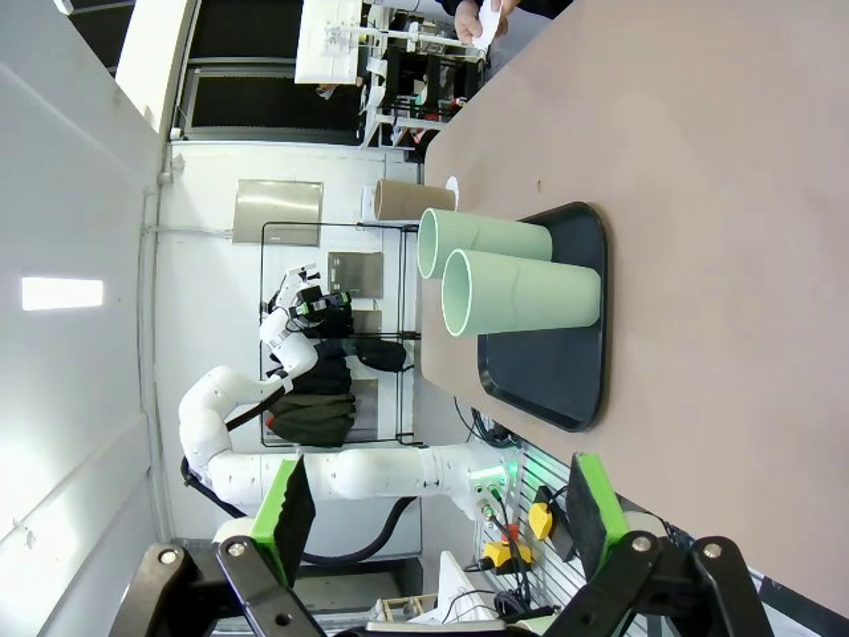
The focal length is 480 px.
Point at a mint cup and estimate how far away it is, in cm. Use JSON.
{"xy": [494, 292], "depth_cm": 44.4}
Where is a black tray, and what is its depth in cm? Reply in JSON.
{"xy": [547, 372], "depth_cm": 61.3}
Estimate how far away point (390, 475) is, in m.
0.951
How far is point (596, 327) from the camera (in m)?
0.508
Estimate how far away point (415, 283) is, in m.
4.496
